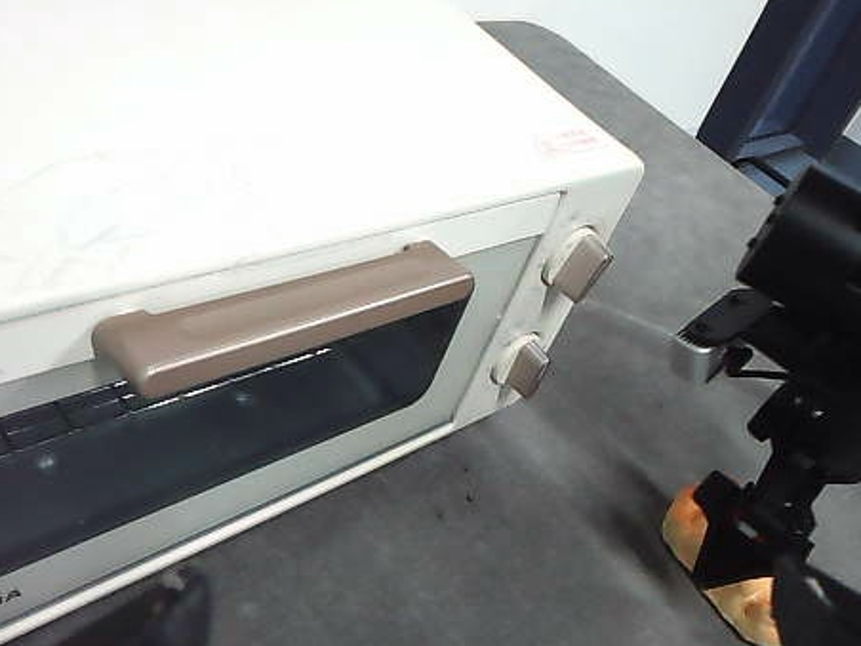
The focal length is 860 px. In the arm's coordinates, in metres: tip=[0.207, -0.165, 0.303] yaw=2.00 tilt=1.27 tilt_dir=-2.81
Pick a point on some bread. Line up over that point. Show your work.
Bread: pixel (745, 608)
Going straight down, the gripper lands: below the image
Gap right in the image ≈ 0.225 m
Gap up in the image ≈ 0.228 m
Image right, in the arm's axes = (cos(yaw), sin(yaw)) = (cos(2.00), sin(2.00)) = (-0.416, 0.909)
Image up, in the arm's axes = (-sin(yaw), cos(yaw)) = (-0.909, -0.416)
Move = gap right × image right + gap up × image up = 0.225 × (-0.416, 0.909) + 0.228 × (-0.909, -0.416) = (-0.301, 0.110) m
Target = tip + move = (0.207, -0.165) + (-0.301, 0.110) = (-0.094, -0.055) m
Distance to move = √((-0.301)² + 0.110²) = 0.320 m
Lined up before moving (within 0.02 m)? 0.320 ≥ 0.02, so no
